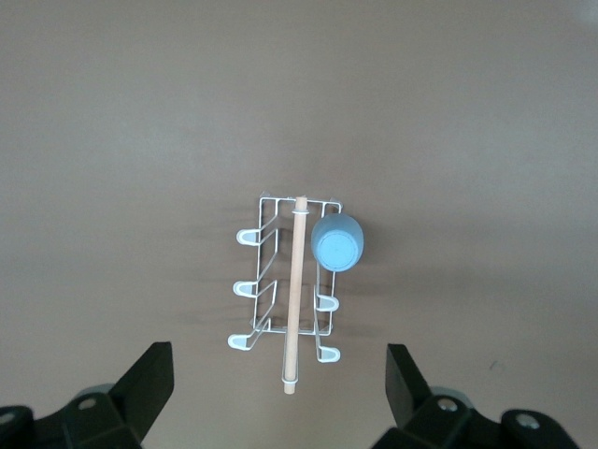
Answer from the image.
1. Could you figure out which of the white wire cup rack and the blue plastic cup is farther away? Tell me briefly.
The more distant is the white wire cup rack.
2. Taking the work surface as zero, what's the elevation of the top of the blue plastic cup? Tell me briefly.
It reaches 15.9 cm.
